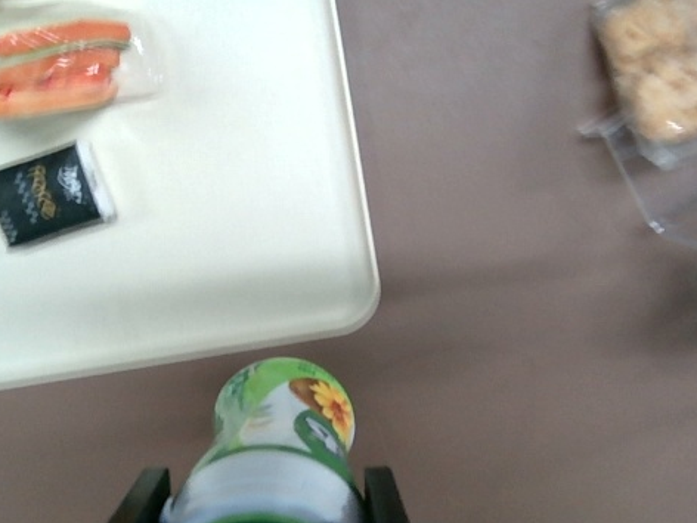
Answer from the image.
How far off is the surface at [253, 500] from whoever took this picture (m)? A rough figure will do.

~0.12 m

Looking at this photo, is the surface at [3, 510] or the surface at [674, 36] farther from where the picture was taken?

the surface at [3, 510]

Tell me whether the surface at [79, 147] is closer to the camera than the surface at [361, 333]. Write 1 for yes and 0 for no.

1

Checking: how far is the surface at [378, 457] from the surface at [361, 333] (m)? A rough figure will do.

~0.10 m

dist the surface at [253, 500] to the surface at [217, 302] (m)? A rough figure will do.

~0.30 m

distance camera the surface at [378, 457]
Answer in m. A rough figure will do.

~0.44 m

how far away is the surface at [217, 302] from the camera in this shot
Answer in m. A rough figure will do.

~0.41 m

